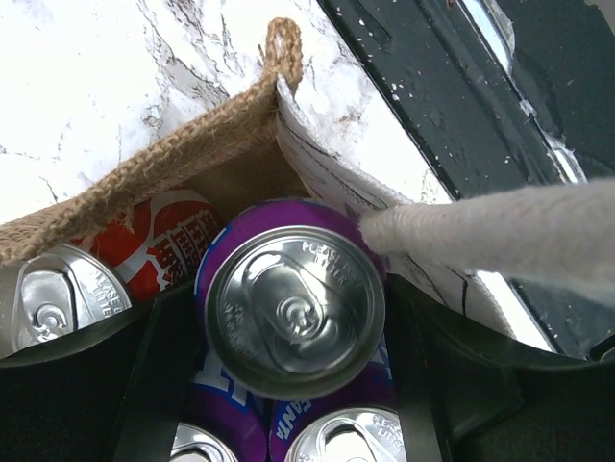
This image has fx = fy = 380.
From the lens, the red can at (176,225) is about 5.7in away.
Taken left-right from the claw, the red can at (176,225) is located 1.7in left.
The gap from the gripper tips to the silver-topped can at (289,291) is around 1.4in.
